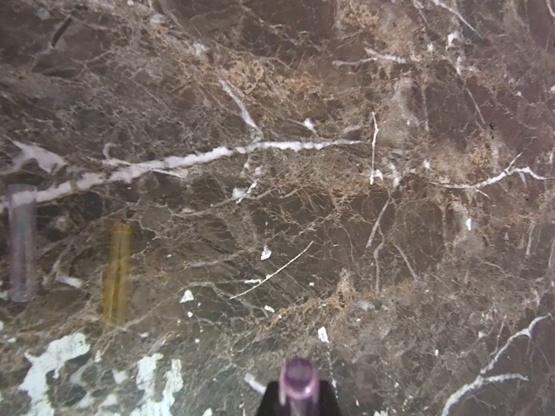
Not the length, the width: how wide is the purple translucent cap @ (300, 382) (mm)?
11 mm
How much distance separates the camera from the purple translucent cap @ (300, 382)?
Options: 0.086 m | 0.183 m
0.086 m
